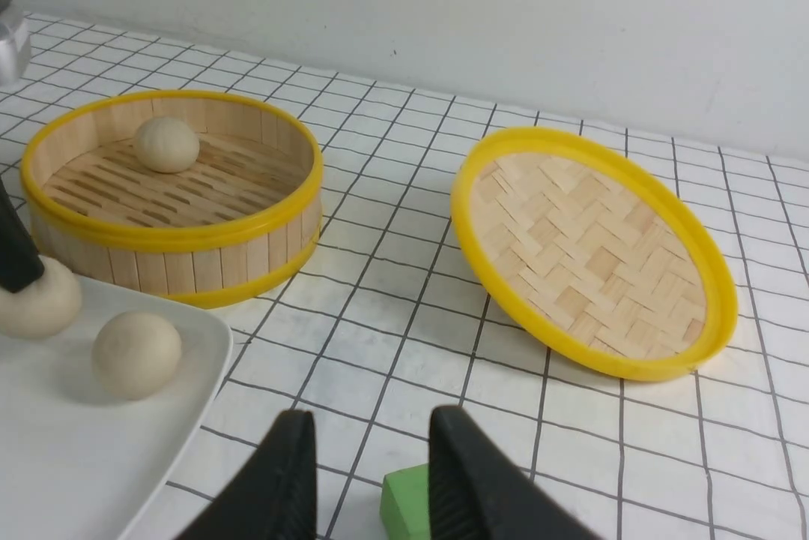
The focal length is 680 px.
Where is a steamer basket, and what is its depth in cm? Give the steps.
Location: (171, 238)
Edges: (25, 194), (320, 202)
Span in pixels = sqrt((320 - 25)^2 + (202 - 194)^2) = 295 px
Actual span: about 20.3 cm
Distance = focal length * actual span / span in pixels = 680 * 20.3 / 295 = 46.8 cm
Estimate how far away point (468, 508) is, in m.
0.090
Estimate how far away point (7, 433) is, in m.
0.381
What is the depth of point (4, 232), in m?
0.356
